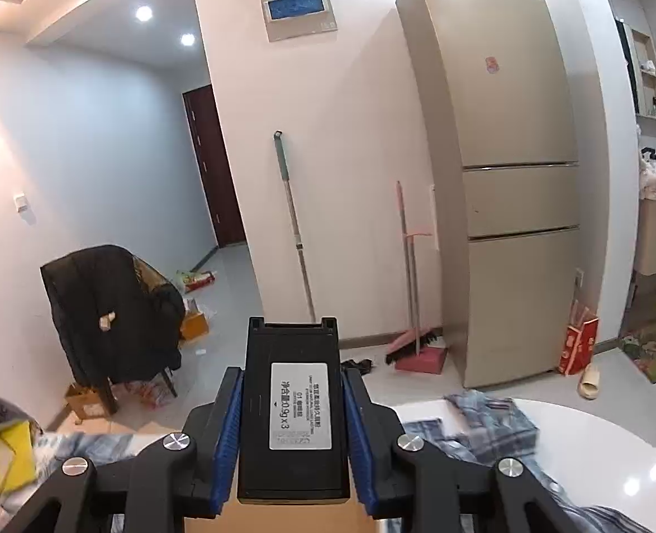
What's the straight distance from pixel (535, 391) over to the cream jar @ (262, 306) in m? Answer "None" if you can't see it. None
What's the distance to the broom @ (412, 296) from the camera position in m? Answer "None" if you can't see it. Looks like 1.48m.
Guess how far the tall fridge is from the lens. (Unit: m)
Answer "None" if you can't see it. Depth: 1.04m.
What's the distance from my viewpoint to the mop @ (295, 228) in m? Answer "None" if you can't see it. Close to 1.61m.
What is the depth value of pixel (475, 334) in m? Around 1.27m.
